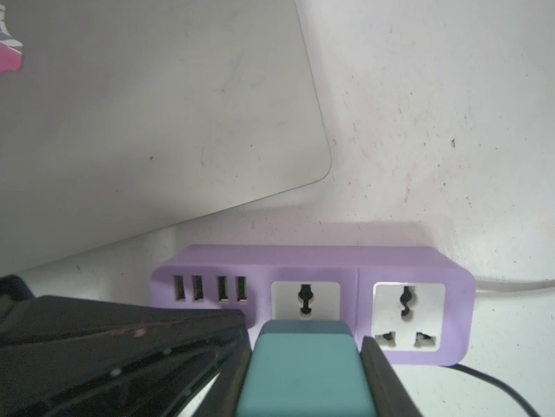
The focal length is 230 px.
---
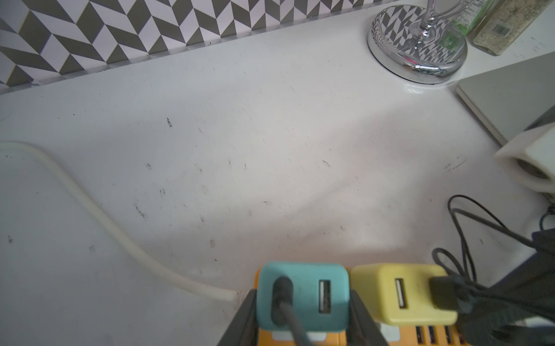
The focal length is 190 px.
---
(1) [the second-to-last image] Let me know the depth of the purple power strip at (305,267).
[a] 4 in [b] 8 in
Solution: a
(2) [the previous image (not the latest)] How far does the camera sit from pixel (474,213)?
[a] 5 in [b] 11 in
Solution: a
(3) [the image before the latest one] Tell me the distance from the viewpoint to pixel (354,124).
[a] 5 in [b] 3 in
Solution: a
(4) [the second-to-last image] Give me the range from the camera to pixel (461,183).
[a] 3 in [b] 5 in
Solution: b
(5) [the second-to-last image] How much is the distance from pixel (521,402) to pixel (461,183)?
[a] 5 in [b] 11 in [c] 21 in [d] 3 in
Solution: a
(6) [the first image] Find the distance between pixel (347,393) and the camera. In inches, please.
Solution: 3 in
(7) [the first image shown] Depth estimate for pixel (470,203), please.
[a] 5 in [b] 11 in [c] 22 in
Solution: a
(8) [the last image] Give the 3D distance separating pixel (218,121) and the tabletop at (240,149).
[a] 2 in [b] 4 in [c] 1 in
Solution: a
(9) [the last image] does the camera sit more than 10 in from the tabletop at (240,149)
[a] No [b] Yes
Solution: a
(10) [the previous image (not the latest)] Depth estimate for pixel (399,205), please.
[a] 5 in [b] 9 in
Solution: a
